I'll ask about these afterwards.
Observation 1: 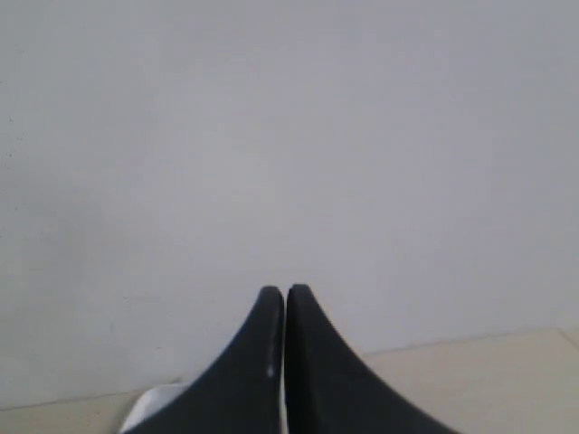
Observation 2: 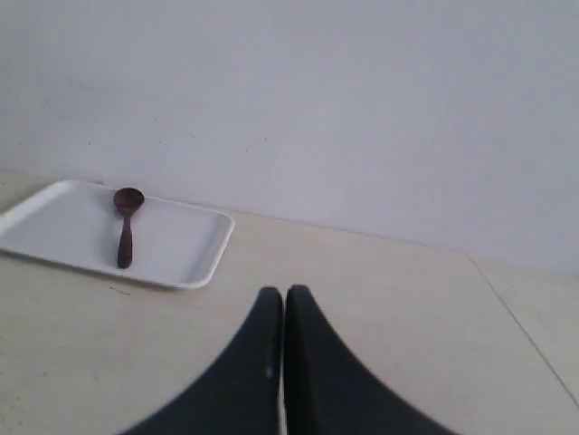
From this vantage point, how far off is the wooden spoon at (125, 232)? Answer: It's about 21.6 inches away.
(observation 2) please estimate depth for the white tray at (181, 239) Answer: 22.6 inches, roughly.
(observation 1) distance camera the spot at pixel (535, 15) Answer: The camera is 19.6 inches from the spot at pixel (535, 15).
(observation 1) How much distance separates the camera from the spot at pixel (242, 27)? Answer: Maybe 19.8 inches.
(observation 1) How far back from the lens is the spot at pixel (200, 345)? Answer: It's 26.9 inches away.
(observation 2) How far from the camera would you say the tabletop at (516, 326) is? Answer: That's 21.7 inches.
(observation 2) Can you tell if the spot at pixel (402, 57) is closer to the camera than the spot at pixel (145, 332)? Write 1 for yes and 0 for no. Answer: 0
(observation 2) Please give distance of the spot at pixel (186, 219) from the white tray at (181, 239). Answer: It's about 2.4 inches.
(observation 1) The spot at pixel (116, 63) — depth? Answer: It's about 20.4 inches away.
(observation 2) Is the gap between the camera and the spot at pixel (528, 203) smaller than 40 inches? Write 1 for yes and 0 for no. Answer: 1
